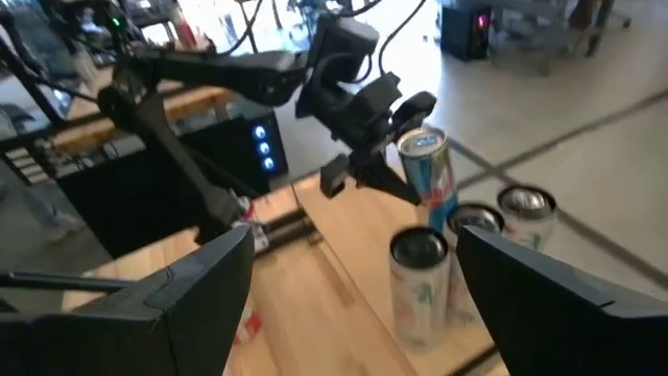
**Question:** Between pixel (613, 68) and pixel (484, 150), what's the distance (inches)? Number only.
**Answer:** 65.9

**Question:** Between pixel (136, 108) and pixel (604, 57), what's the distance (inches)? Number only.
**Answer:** 153.5

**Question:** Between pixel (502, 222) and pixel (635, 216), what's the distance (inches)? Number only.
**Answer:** 76.3

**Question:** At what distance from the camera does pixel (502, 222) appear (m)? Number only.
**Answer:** 0.322

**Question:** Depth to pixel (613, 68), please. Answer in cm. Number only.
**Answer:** 289.8

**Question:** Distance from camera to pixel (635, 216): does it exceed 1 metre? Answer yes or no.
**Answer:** Yes.

